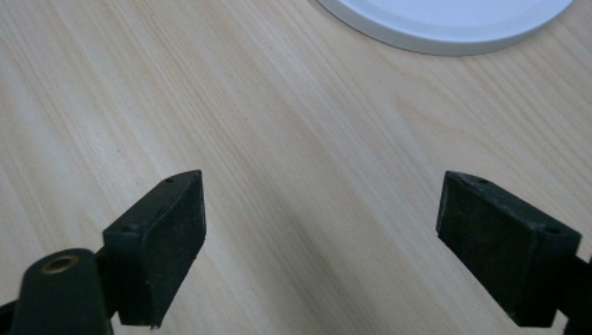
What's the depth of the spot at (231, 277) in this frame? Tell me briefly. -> Depth: 14.8 cm.
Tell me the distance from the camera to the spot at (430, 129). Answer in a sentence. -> The depth is 17.2 cm.
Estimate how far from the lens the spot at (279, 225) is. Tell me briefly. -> Roughly 15.5 cm from the viewpoint.
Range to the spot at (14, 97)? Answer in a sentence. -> Its depth is about 16.5 cm.
